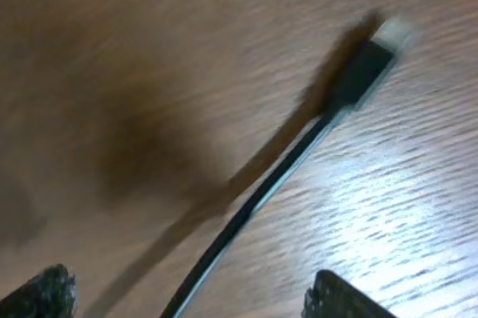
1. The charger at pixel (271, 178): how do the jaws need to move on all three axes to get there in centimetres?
Right 2 cm, up 2 cm, forward 3 cm.
